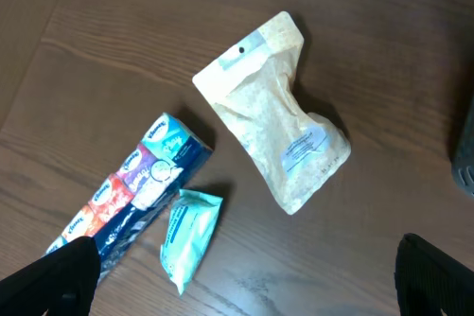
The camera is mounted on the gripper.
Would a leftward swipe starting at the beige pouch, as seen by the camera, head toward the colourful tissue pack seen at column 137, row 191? yes
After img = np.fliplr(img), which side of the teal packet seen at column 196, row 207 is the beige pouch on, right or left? left
